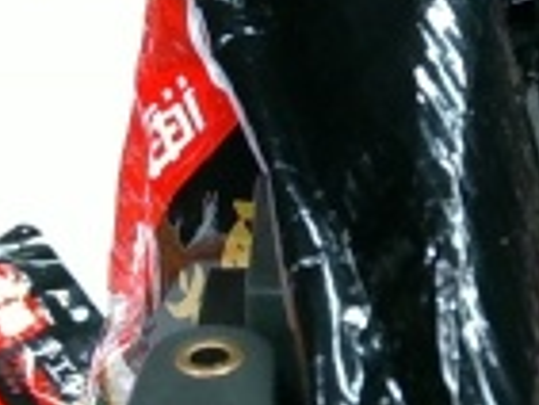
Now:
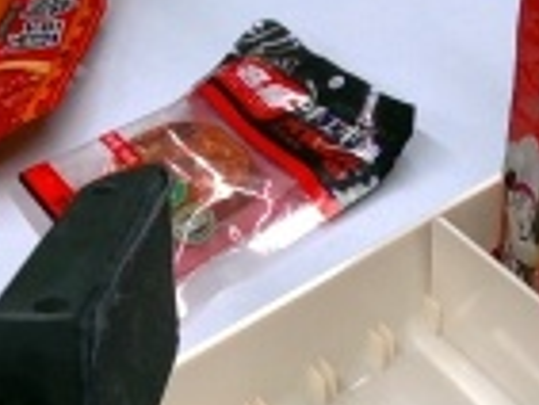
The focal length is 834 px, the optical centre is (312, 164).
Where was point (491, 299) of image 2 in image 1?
out of view
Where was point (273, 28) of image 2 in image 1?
[31, 237]
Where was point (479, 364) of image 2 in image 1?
out of view
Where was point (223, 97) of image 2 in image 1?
out of view
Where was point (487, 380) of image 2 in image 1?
out of view
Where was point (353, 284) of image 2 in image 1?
out of view
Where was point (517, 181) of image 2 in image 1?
out of view
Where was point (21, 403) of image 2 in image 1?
on the gripper
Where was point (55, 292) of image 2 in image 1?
on the gripper
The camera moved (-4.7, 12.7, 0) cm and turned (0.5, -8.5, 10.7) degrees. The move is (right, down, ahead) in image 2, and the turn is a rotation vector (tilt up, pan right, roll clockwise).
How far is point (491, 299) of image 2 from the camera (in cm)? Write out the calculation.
Match in image 1: out of view, so can't triangulate
Depth by eye ≈ 26.2 cm
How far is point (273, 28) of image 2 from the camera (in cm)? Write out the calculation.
Match in image 1: (31, 237)
Lens distortion: small
Corrected for the turn = (31, 237) rotated by (-0.5, 8.5, -10.7) degrees = (180, 279)
Parallax in y = 279 - 28 = 251 px
Pixels from centre = 279 - 164 = 115 px
Depth = (focal length × move down - pixels from centre × move ahead) / parallax = (834 × 12.7 - 115 × 0) / 251 = (10591.8 - 0) / 251 = 10591.8 / 251 = 42.2 cm
